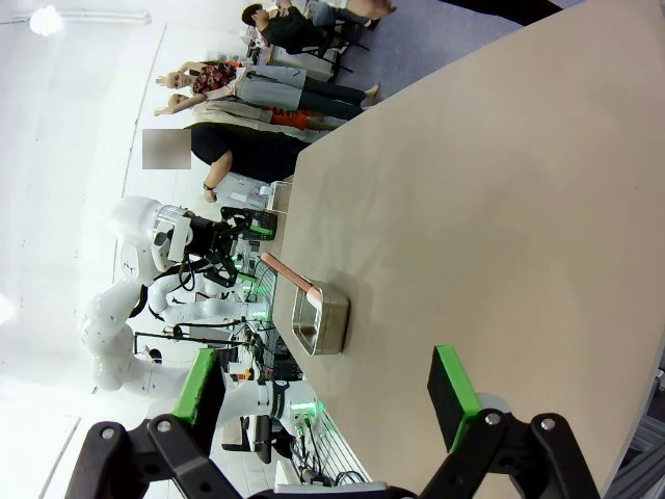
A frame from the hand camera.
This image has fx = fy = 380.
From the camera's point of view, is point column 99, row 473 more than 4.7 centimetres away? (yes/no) Yes
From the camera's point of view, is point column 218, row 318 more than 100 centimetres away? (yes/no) Yes
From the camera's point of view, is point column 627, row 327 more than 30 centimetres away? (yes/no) No
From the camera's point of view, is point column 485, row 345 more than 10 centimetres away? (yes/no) Yes
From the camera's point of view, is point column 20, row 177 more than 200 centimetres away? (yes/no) Yes
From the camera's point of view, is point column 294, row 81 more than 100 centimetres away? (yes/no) Yes
